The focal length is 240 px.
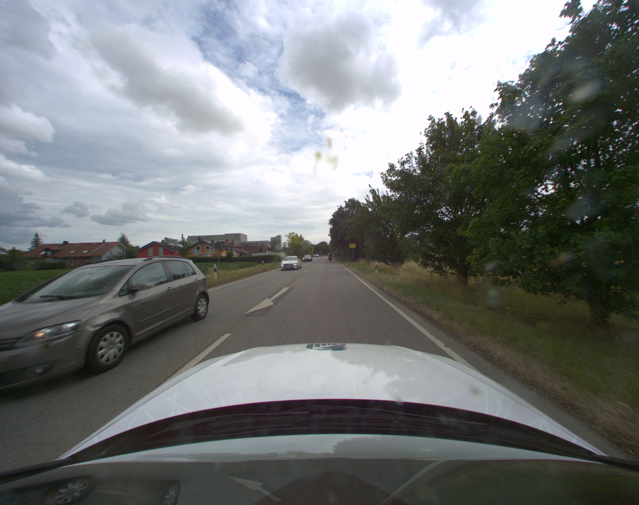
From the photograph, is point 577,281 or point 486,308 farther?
point 486,308

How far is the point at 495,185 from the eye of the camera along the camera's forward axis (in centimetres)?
503

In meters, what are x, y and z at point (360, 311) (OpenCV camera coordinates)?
(1.08, 1.50, 6.33)

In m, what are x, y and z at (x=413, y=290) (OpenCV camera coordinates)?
(3.25, 1.29, 8.36)

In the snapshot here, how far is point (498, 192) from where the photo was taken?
5.19 m

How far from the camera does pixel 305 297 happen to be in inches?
332

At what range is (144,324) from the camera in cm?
418

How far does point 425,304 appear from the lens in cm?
634

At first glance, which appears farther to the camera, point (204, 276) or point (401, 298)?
point (401, 298)

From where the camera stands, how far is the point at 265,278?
16.7 m

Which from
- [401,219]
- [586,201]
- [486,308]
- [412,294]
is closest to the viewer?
[586,201]

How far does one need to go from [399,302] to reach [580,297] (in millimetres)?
3829

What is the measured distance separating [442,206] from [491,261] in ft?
13.3

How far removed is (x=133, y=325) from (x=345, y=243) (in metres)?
39.5

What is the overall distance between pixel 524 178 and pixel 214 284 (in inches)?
301

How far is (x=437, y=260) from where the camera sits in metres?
9.29

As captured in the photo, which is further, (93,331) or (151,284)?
(151,284)

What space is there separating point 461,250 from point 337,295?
4.51m

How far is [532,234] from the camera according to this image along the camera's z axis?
14.2ft

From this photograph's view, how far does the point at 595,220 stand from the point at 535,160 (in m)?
1.43

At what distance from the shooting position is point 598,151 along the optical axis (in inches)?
162

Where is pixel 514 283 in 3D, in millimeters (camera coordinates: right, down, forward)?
(3680, 573, 4556)

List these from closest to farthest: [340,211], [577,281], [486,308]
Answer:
[577,281] → [486,308] → [340,211]
